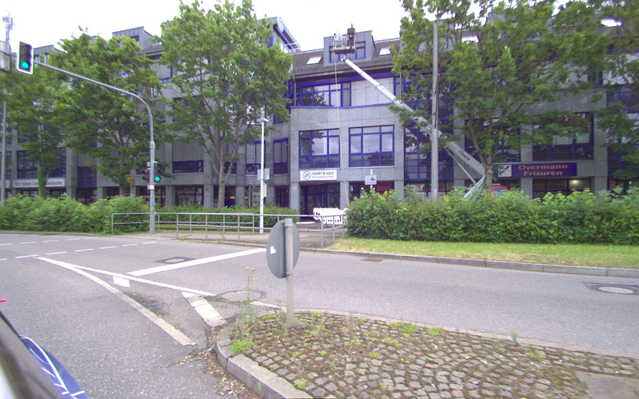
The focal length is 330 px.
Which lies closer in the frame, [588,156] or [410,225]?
[410,225]

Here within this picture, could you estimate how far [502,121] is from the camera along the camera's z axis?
1734 cm

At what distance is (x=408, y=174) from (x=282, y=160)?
422 inches

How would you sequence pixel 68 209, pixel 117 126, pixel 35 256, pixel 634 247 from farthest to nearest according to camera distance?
pixel 117 126 > pixel 68 209 > pixel 35 256 > pixel 634 247

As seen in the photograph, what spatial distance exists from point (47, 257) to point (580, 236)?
603 inches

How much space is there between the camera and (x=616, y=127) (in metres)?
17.8

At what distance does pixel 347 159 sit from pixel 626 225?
50.5 ft

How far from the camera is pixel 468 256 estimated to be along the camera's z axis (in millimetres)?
7417

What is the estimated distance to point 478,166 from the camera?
753 inches

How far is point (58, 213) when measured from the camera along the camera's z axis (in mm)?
16584

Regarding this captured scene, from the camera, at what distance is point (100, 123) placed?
23994 mm

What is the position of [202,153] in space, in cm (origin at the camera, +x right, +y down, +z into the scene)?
(-912, -352, 2690)

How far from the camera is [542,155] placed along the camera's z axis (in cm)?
1995

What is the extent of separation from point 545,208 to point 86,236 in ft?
59.4

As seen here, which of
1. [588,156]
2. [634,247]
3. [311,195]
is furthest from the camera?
[311,195]

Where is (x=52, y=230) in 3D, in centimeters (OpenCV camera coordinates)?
(-1321, 160, 1675)

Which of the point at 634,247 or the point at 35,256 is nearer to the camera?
the point at 634,247

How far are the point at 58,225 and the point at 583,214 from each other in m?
22.1

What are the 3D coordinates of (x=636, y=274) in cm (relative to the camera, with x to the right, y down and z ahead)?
(581, 134, 599)

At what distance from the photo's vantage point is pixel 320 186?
27670 mm

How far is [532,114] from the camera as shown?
16.2 metres

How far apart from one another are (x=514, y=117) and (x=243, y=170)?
2046cm

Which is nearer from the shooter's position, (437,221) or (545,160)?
(437,221)
